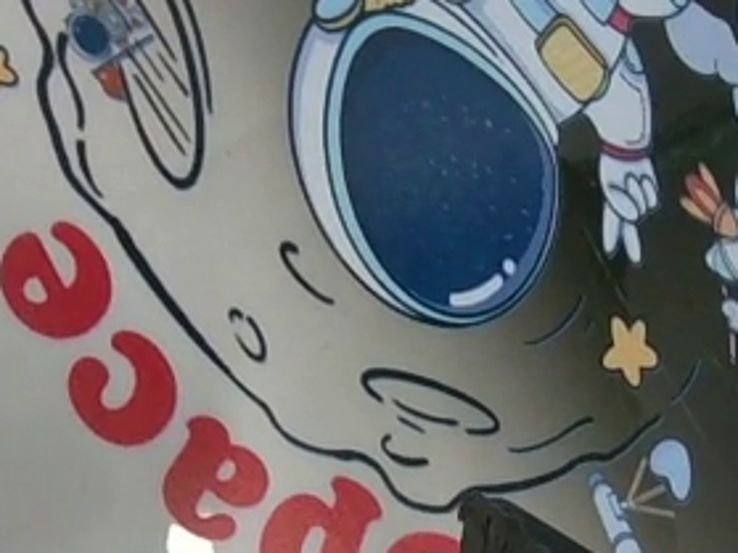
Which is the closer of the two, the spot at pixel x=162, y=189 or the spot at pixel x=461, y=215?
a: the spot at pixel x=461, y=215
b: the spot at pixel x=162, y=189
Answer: b: the spot at pixel x=162, y=189
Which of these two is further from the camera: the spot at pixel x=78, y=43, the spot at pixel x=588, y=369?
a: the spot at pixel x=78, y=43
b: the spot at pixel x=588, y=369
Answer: b: the spot at pixel x=588, y=369
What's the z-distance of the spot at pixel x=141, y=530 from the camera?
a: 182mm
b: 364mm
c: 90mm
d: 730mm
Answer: a: 182mm
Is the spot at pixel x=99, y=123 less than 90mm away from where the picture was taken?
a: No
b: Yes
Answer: a: No
